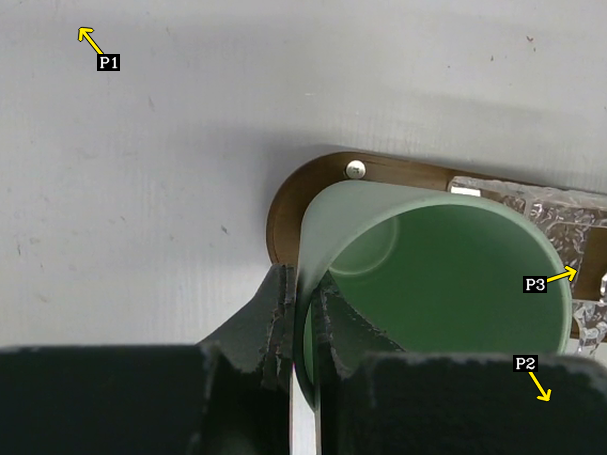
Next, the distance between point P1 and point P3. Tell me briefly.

approx 347mm

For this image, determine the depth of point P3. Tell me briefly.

Depth: 278mm.

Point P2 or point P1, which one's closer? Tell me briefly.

Should be point P2.

